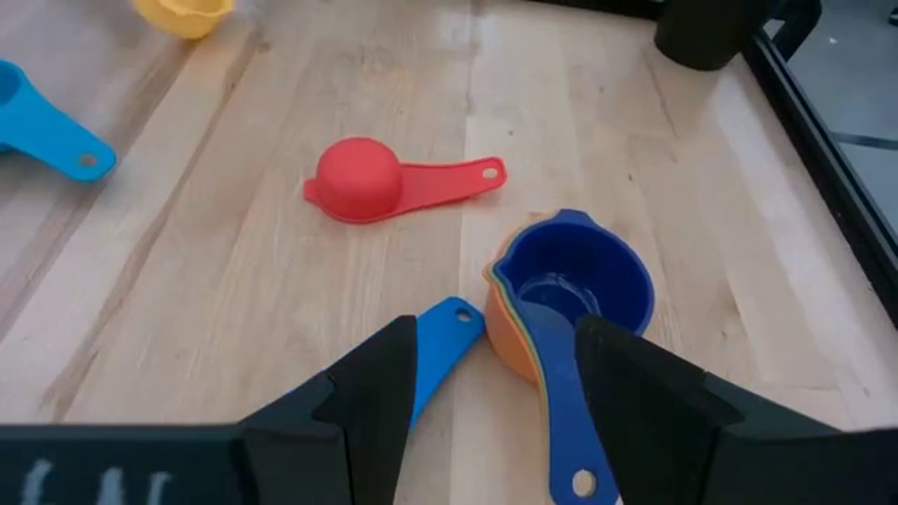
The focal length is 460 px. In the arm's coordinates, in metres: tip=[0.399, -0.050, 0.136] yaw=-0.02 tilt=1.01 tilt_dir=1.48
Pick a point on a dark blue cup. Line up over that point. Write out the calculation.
Dark blue cup: at (575, 288)
Spot straight below the gripper: (440, 469)
Error right in the picture ≈ 0.075 m
Error up in the picture ≈ 0.095 m
Picture right, in the arm's axes = (cos(yaw), sin(yaw)) = (cos(-0.02), sin(-0.02)) = (1.000, -0.020)
Picture up, in the arm's axes = (-sin(yaw), cos(yaw)) = (0.020, 1.000)
Move = error right × picture right + error up × picture up = 0.075 × (1.000, -0.020) + 0.095 × (0.020, 1.000) = (0.077, 0.093) m
Goal = tip + move = (0.399, -0.050) + (0.077, 0.093) = (0.476, 0.043) m
Length of the move = √(0.077² + 0.093²) = 0.121 m
Already lined up (within 0.02 m)? 0.121 ≥ 0.02, so no
